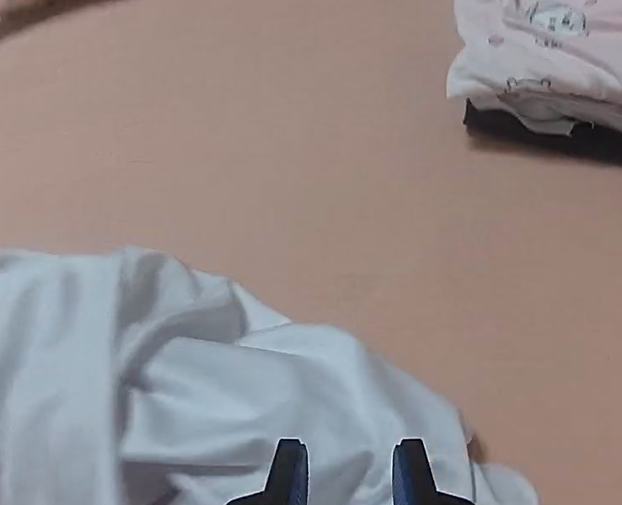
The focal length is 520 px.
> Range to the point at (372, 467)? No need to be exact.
18 cm.
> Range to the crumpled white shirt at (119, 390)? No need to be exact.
19 cm.
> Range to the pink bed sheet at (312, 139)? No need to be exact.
37 cm.
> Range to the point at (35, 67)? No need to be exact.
63 cm.
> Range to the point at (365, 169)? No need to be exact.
34 cm.
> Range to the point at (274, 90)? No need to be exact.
43 cm.
